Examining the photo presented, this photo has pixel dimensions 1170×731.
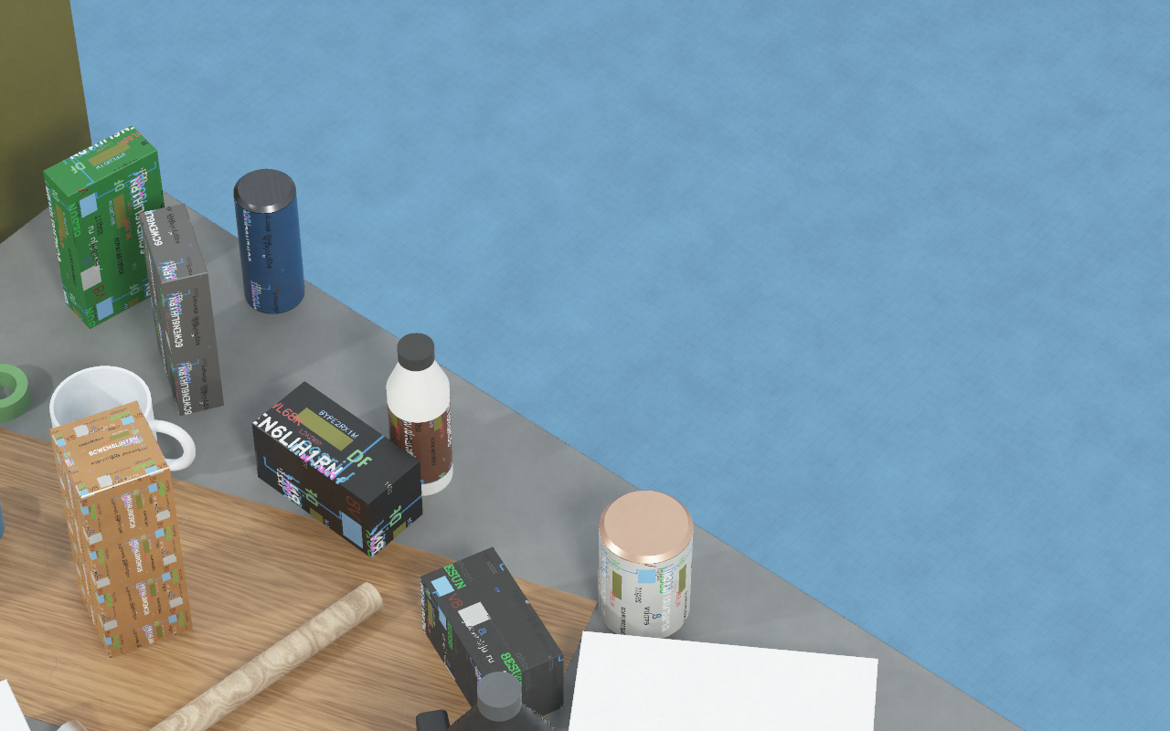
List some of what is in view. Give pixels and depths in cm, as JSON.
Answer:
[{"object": "bottle", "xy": [421, 410], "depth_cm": 261.6}, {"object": "can", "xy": [644, 564], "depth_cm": 251.7}]

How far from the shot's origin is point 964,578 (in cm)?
366.7

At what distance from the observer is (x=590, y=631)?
2525mm

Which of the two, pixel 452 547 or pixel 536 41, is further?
pixel 536 41

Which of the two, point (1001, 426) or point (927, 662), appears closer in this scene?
point (927, 662)

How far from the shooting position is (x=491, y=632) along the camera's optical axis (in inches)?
98.94

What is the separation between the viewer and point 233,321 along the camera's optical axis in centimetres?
282.7

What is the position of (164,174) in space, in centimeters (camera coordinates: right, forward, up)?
(-53.0, 408.9, 24.0)

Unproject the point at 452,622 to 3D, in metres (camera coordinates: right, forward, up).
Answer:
(-0.103, 2.520, -0.200)

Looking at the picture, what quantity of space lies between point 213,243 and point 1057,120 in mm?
1594

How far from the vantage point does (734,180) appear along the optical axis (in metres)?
4.087

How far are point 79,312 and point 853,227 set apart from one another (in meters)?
1.444

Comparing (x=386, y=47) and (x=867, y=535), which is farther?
(x=386, y=47)

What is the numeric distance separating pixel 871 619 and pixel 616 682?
3.855ft

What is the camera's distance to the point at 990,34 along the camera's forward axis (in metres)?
4.268

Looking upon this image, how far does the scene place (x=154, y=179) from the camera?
2753 millimetres

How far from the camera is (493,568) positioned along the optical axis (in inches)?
100.59

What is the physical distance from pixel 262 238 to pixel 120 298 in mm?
153
